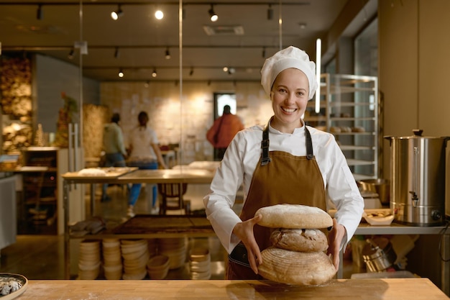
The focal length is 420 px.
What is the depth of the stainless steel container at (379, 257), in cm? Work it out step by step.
Edges: (361, 255), (396, 255)
Real size ≈ 23.6 cm
Size in the image = 396 - 361 = 35 px
Depth = focal length · real size / size in the image = 420 · 23.6 / 35 = 283.2 cm
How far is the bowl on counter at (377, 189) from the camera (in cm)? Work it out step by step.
Edges: (359, 188), (390, 188)
Real size ≈ 21.8 cm
Size in the image = 390 - 359 = 31 px
Depth = focal length · real size / size in the image = 420 · 21.8 / 31 = 295.4 cm
